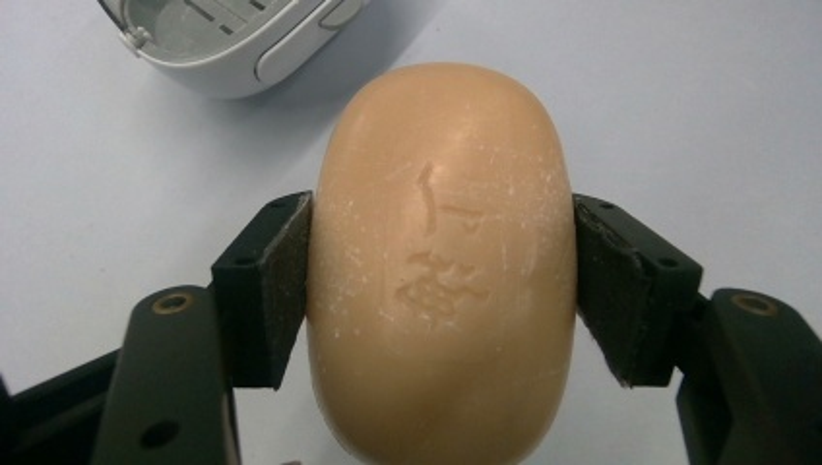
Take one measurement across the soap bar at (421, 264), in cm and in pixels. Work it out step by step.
True size: about 5.5 cm
Opposite edges: (309, 264), (574, 264)
Size in the image = 574 - 309 = 265 px
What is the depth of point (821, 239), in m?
0.177
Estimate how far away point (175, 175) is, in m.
0.194
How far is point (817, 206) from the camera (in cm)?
18.0
